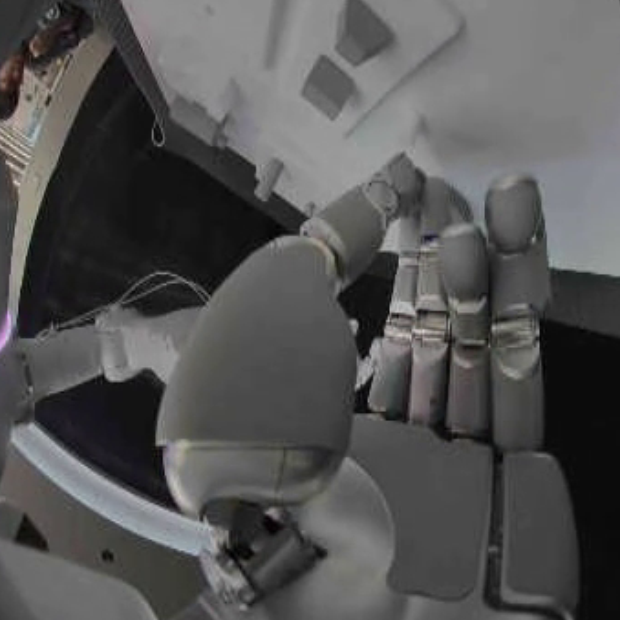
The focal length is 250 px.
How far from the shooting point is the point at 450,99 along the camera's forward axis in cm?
7.9

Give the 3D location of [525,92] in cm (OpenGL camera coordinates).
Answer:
(7.6, 6.3, -5.2)

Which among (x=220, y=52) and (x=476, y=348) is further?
(x=220, y=52)

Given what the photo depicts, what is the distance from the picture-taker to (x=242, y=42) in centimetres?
11.0

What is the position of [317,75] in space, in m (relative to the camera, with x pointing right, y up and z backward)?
(0.000, 0.084, -0.092)

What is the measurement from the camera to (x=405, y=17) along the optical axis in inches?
2.15

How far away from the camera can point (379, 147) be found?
141 mm

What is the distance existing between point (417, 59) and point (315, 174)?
0.17 meters

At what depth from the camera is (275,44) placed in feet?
0.36

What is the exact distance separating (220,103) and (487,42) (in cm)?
20.0

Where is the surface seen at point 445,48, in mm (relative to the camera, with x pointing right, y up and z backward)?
(47, 78, -61)

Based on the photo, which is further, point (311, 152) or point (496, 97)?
point (311, 152)

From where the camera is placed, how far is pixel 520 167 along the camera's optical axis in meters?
0.08

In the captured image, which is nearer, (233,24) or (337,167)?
(233,24)

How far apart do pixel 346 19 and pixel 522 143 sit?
86 mm

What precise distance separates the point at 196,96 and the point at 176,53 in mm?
48

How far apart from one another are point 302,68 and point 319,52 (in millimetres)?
18

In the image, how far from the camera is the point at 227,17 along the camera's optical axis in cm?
9.6

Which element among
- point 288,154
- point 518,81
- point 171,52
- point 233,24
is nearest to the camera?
point 518,81

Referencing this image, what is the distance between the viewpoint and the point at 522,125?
2.51 inches

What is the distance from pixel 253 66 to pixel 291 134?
0.213 ft

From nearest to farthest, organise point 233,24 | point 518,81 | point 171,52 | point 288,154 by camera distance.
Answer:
point 518,81 < point 233,24 < point 171,52 < point 288,154

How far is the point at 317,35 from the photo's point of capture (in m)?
0.08
